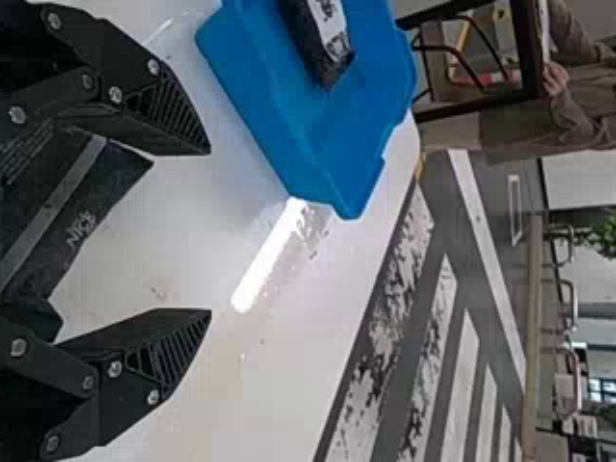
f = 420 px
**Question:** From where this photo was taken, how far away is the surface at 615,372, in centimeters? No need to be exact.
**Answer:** 1100 cm

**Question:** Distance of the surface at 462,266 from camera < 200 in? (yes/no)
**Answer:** Yes

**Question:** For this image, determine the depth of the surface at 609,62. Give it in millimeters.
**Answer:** 1370 mm

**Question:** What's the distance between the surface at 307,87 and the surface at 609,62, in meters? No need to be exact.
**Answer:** 1.44 m

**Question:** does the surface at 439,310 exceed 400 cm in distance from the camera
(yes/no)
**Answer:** No

